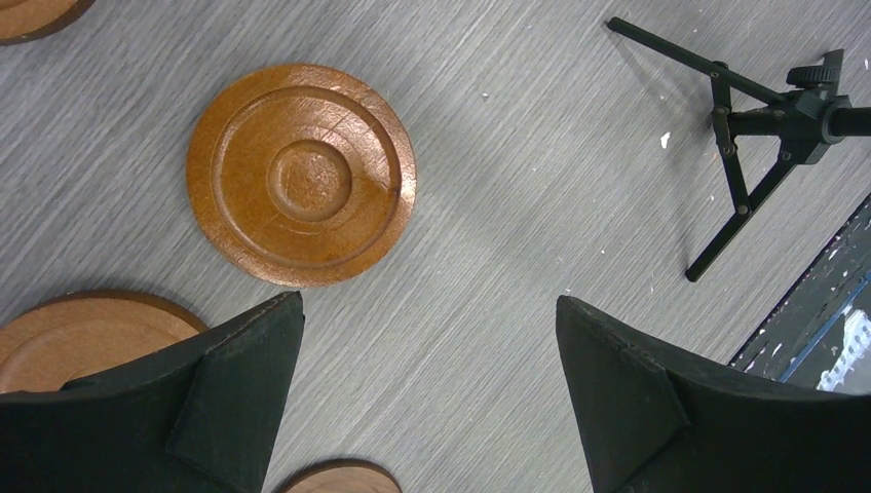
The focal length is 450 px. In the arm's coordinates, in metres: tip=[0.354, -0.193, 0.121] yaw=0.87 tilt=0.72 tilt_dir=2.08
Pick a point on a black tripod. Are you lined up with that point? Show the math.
Black tripod: at (808, 115)
Spot straight below the gripper: (379, 247)
Gap right in the picture ≈ 0.219 m
Gap up in the picture ≈ 0.069 m
Picture right, in the arm's axes = (cos(yaw), sin(yaw)) = (cos(0.87), sin(0.87)) = (0.645, 0.764)
Picture up, in the arm's axes = (-sin(yaw), cos(yaw)) = (-0.764, 0.645)
Move = gap right · picture right + gap up · picture up = 0.219 · (0.645, 0.764) + 0.069 · (-0.764, 0.645) = (0.089, 0.212) m
Target = tip + move = (0.354, -0.193) + (0.089, 0.212) = (0.443, 0.019) m
Length of the move = √(0.089² + 0.212²) = 0.230 m
Lined up (within 0.02 m)? 0.230 ≥ 0.02, so no
